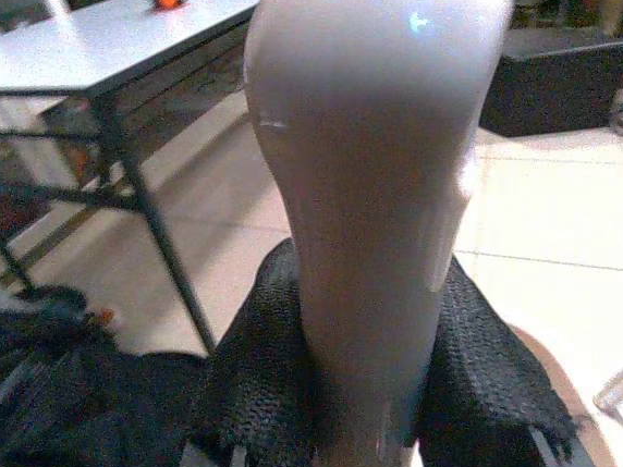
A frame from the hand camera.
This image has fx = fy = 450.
The distance from the camera to the surface at (236, 327) comes out to 0.07 meters.
From where the picture was taken, the surface at (139, 193) is about 0.69 meters away.
From the viewpoint of this photo, the surface at (296, 360) is 0.06 meters away.
The estimated depth of the surface at (371, 398) from the camera is 0.06 meters.
The surface at (263, 294) lies at roughly 0.07 meters from the camera.
The distance from the camera to the surface at (357, 459) is 0.07 meters.
